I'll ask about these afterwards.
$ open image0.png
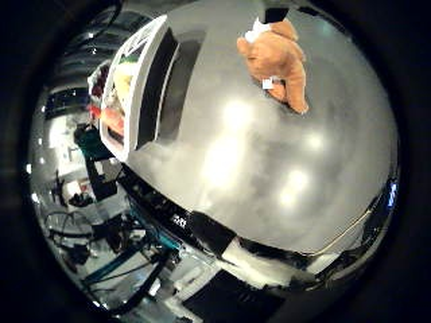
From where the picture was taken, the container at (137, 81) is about 120 mm away.
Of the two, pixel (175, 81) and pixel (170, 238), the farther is pixel (170, 238).
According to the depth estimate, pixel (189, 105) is 226 mm from the camera.
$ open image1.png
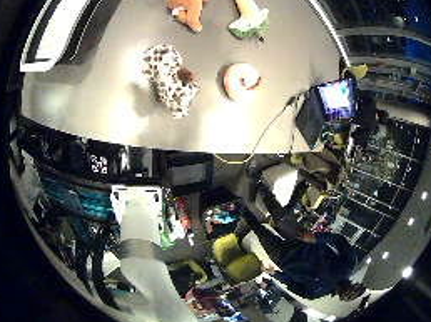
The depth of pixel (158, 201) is 339 mm.
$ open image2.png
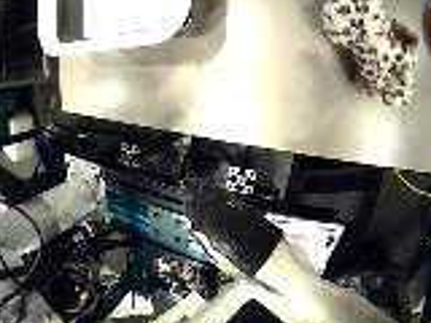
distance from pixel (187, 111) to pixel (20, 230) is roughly 384 mm
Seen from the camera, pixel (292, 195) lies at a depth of 1073 mm.
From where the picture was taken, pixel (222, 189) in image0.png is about 236 mm away.
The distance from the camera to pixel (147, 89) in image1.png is 260 mm.
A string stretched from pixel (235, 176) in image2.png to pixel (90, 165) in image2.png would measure 331 mm.
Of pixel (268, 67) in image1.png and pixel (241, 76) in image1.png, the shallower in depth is pixel (241, 76) in image1.png.
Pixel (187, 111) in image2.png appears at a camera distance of 373 mm.
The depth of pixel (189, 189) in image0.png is 278 mm.
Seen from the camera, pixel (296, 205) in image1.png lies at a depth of 2167 mm.
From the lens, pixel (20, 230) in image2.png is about 245 mm away.
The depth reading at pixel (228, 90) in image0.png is 185 mm.
